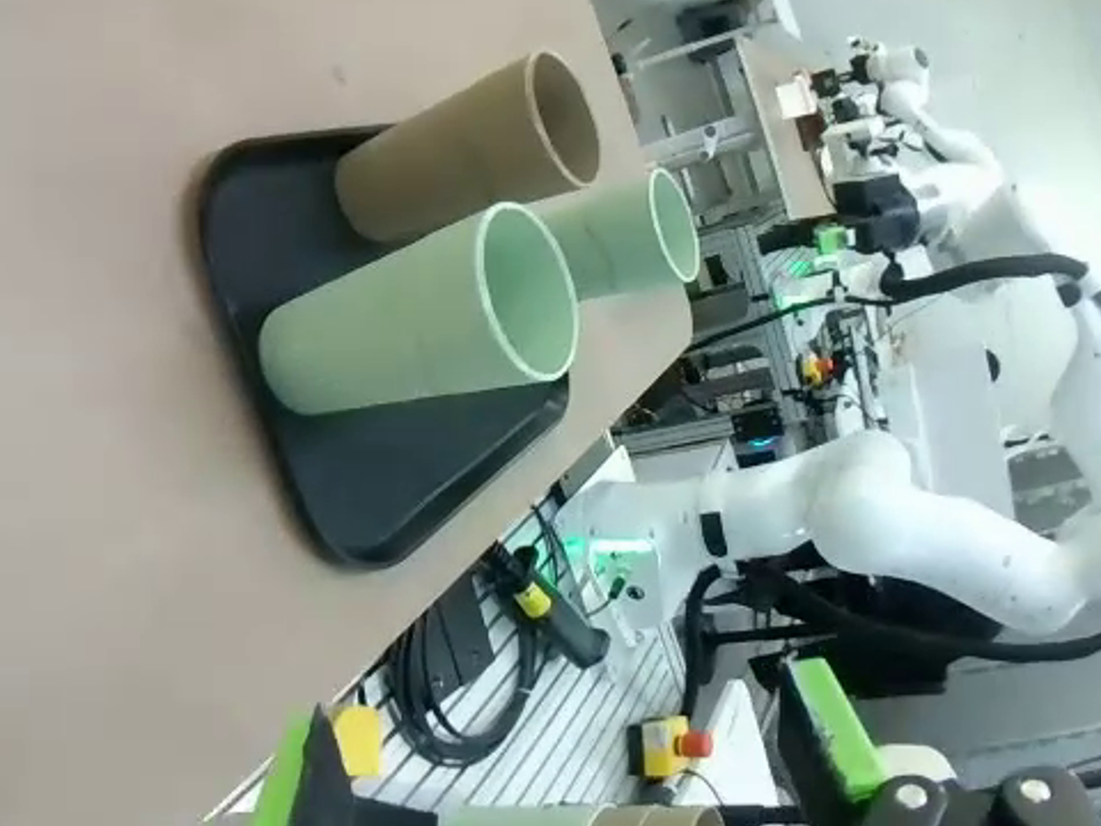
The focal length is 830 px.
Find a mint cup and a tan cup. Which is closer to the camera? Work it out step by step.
Mint cup: pixel (466, 313), depth ~ 35.9 cm
Tan cup: pixel (517, 136), depth ~ 44.0 cm
Depths: 35.9 < 44.0
Closer: mint cup
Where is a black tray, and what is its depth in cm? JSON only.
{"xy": [375, 476], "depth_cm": 50.0}
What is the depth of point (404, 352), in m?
0.384
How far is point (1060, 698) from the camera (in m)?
2.800
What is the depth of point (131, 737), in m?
0.312
